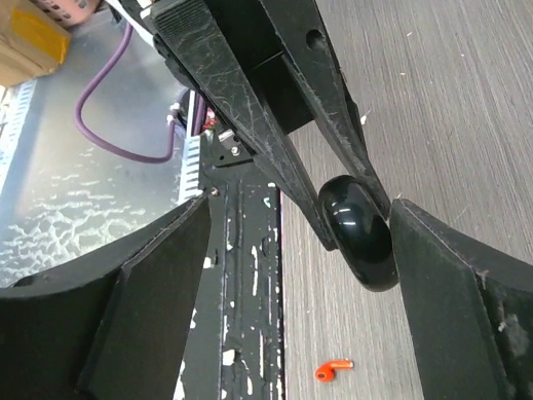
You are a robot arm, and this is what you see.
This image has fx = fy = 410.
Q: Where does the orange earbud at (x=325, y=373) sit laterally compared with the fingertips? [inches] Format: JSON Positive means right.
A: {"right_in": 0.8}
